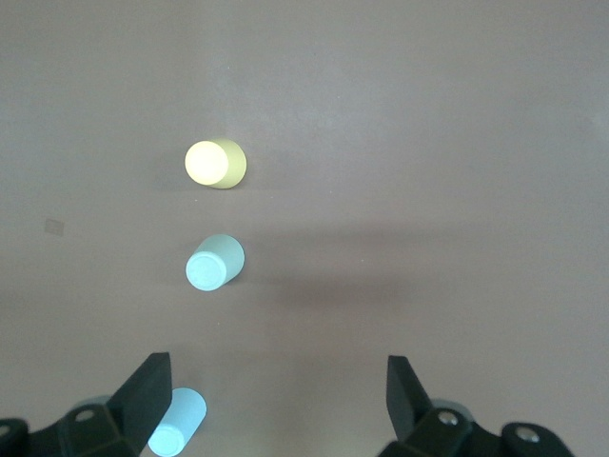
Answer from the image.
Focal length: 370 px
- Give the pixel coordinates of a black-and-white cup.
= Not in this picture
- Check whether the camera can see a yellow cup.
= Yes
